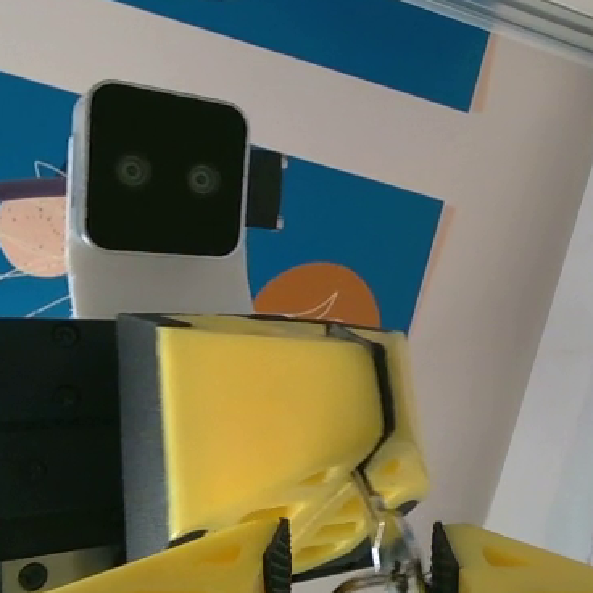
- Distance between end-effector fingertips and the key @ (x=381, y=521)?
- Approximately 1.6 cm.
